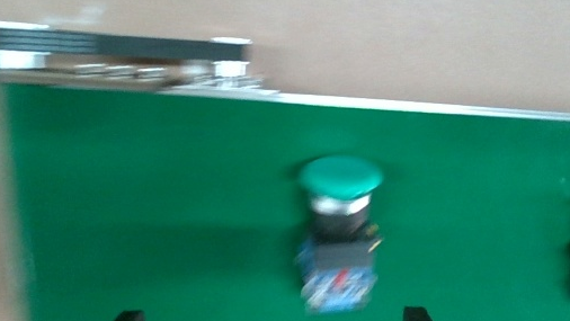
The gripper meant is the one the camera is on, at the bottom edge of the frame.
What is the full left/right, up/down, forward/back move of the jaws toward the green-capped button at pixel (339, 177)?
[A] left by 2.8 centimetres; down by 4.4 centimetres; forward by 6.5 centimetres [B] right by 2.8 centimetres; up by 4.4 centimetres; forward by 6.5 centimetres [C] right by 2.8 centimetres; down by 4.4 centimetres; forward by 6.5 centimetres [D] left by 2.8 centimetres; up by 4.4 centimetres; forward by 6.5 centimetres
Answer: [B] right by 2.8 centimetres; up by 4.4 centimetres; forward by 6.5 centimetres
